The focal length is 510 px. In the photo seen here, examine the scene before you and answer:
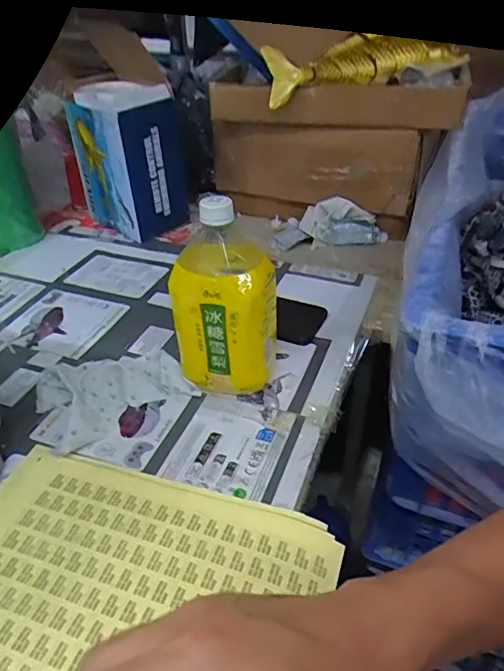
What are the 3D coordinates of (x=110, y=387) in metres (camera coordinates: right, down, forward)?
(-0.152, 0.056, 0.552)

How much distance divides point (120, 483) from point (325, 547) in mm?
188

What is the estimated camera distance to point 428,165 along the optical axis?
0.740 m

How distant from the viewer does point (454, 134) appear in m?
0.751

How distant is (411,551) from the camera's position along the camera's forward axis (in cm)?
72.6

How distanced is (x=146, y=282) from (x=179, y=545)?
0.432 meters

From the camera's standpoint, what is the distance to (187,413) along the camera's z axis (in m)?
0.532

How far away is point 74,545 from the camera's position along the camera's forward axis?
0.410 m

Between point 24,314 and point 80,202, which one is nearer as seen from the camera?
point 24,314

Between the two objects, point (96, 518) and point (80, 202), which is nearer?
point (96, 518)

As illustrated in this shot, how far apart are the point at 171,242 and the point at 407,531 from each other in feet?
1.909

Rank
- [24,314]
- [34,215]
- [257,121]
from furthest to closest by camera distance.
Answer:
[34,215] → [257,121] → [24,314]

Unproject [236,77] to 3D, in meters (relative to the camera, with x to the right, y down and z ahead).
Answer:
(-0.025, -0.430, 0.851)

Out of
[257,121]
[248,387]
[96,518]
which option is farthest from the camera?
[257,121]

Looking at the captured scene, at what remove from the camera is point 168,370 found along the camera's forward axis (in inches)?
22.01

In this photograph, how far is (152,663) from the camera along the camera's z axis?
0.661 feet

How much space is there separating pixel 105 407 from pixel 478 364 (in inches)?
14.65

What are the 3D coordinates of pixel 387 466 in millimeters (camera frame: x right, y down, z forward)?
(194, 188, 733)

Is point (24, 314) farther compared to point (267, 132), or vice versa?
point (267, 132)

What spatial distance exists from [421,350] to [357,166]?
15.26 inches

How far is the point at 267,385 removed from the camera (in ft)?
1.839

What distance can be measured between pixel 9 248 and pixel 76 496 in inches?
21.25

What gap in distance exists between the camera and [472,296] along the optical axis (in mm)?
1011
